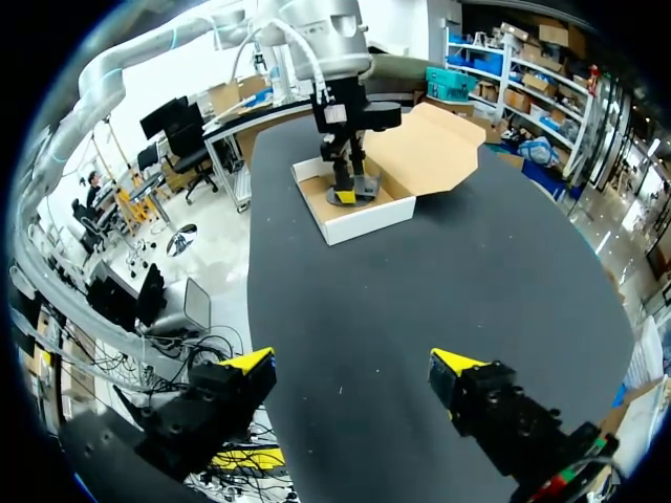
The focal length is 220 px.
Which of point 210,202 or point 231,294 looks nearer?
point 231,294

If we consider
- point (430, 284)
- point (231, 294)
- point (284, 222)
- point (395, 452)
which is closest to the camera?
point (395, 452)

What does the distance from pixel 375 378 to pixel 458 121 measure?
42.5 cm

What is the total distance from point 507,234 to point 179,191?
3263mm

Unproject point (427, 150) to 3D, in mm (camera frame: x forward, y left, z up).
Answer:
(319, -132, 200)

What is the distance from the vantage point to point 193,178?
6.958 ft

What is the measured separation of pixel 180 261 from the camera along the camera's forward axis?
1.398 m

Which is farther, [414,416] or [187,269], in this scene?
[187,269]

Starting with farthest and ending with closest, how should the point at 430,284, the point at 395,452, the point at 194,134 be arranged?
the point at 194,134 → the point at 430,284 → the point at 395,452

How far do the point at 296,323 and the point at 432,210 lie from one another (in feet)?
0.911

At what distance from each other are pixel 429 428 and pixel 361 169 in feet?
1.251

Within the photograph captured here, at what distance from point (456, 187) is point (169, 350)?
4.418 ft

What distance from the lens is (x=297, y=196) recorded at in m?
0.392

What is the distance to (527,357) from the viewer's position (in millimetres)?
191

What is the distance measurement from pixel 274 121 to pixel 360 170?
54.89 inches

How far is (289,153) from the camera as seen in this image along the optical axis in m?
0.518

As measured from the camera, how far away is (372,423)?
0.585ft

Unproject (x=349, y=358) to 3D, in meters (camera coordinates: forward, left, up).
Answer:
(0.221, 0.000, -0.097)

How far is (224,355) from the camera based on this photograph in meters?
0.839

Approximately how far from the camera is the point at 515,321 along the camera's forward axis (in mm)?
221

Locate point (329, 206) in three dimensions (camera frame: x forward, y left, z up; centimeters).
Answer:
(36.2, 3.4, 10.3)

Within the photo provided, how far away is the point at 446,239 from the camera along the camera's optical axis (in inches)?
12.03

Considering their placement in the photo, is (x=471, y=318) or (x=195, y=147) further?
(x=195, y=147)
